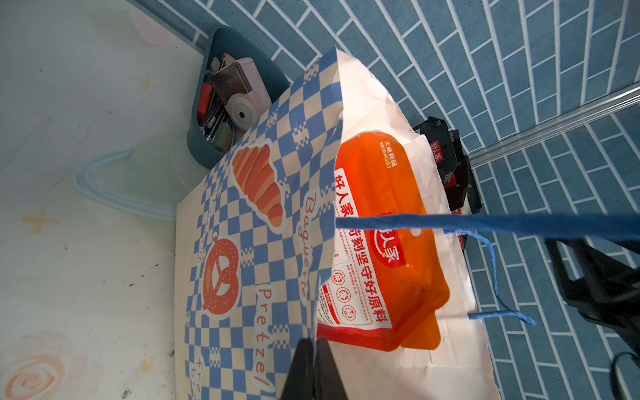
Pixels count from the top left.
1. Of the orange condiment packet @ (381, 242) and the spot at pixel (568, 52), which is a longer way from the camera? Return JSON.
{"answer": "spot at pixel (568, 52)"}
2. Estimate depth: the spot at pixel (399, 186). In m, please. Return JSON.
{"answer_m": 0.202}
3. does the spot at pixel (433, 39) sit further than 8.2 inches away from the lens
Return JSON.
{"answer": true}
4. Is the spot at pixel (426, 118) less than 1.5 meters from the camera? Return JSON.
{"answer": true}
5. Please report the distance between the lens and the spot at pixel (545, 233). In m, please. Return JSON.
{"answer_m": 0.078}
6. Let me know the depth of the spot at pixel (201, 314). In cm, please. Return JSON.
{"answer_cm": 18.4}
